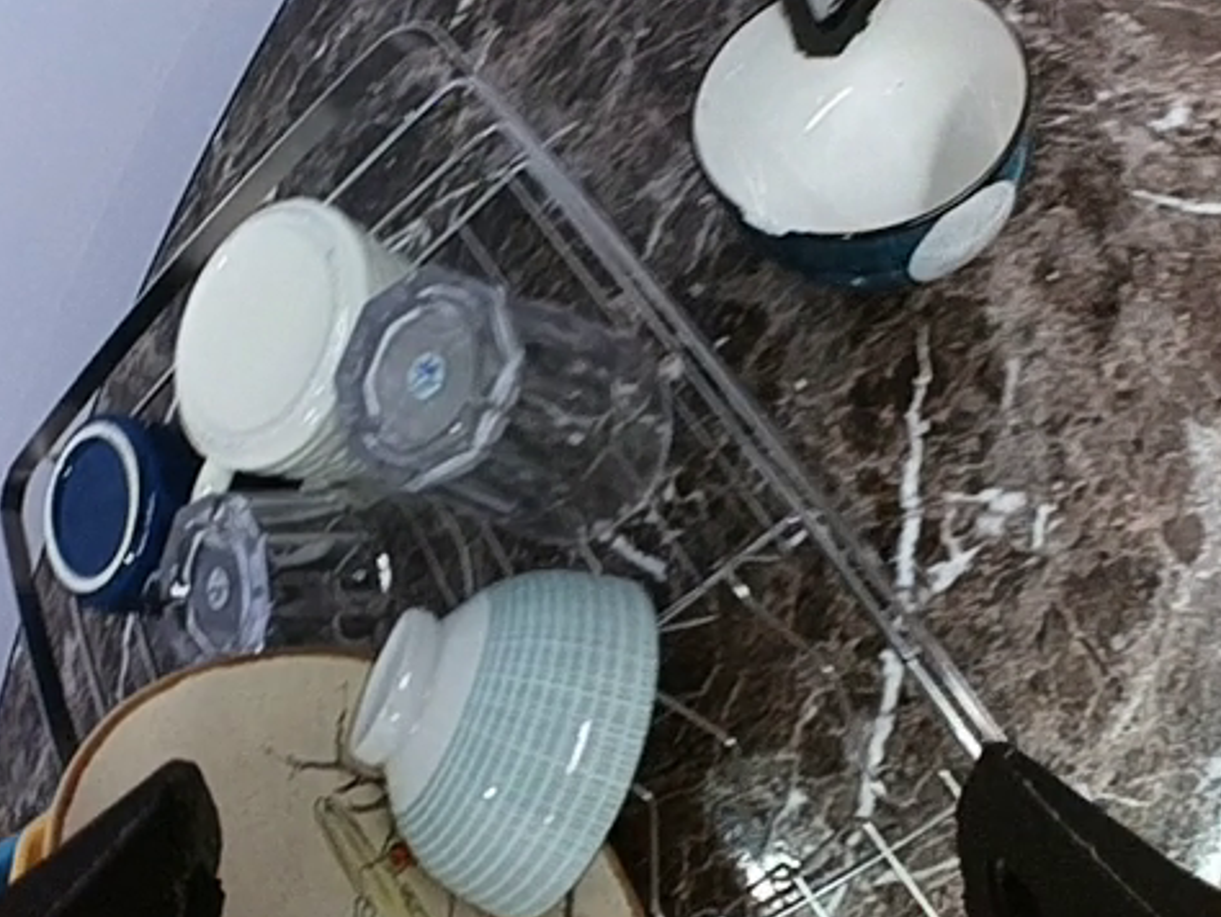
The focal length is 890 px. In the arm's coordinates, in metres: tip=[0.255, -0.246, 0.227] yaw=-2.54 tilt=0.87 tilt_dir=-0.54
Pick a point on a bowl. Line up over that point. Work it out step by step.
Bowl: pixel (869, 163)
Spot straight below the gripper: (872, 697)
Offset right in the picture ≈ 0.025 m
Offset up in the picture ≈ 0.176 m
Picture right, in the arm's axes = (cos(yaw), sin(yaw)) = (cos(-2.54), sin(-2.54)) = (-0.824, -0.566)
Picture up, in the arm's axes = (-sin(yaw), cos(yaw)) = (0.566, -0.824)
Move = offset right * picture right + offset up * picture up = 0.025 * (-0.824, -0.566) + 0.176 * (0.566, -0.824) = (0.079, -0.159) m
Goal = tip + move = (0.255, -0.246) + (0.079, -0.159) = (0.334, -0.405) m
Distance to move = sqrt(0.079^2 + (-0.159)^2) = 0.178 m
Lined up before the move (within 0.02 m)? 0.178 >= 0.02, so no
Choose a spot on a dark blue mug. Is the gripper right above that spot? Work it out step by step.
Dark blue mug: pixel (124, 472)
Spot straight below the gripper: (872, 697)
Offset right in the picture ≈ -0.255 m
Offset up in the picture ≈ 0.085 m
Picture right, in the arm's axes = (cos(yaw), sin(yaw)) = (cos(-2.54), sin(-2.54)) = (-0.824, -0.566)
Picture up, in the arm's axes = (-sin(yaw), cos(yaw)) = (0.566, -0.824)
Move = offset right * picture right + offset up * picture up = -0.255 * (-0.824, -0.566) + 0.085 * (0.566, -0.824) = (0.258, 0.074) m
Goal = tip + move = (0.255, -0.246) + (0.258, 0.074) = (0.513, -0.172) m
Distance to move = sqrt(0.258^2 + 0.074^2) = 0.268 m
Lined up (within 0.02 m)? 0.268 >= 0.02, so no
